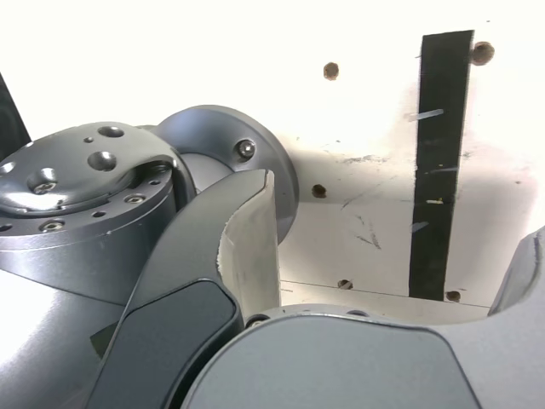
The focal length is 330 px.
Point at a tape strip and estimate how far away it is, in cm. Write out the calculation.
Pixel: (439, 162)
Opposite edges: (416, 161), (458, 165)
Size in the image = sqrt((458 - 416)**2 + (165 - 161)**2) = 42 px
Physical size ~ 2.0 cm
Distance from the camera = focal length * physical size / size in the image = 330 * 2.0 / 42 = 15.7 cm
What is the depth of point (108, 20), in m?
0.19
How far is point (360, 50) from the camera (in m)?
0.16
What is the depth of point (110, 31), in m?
0.20
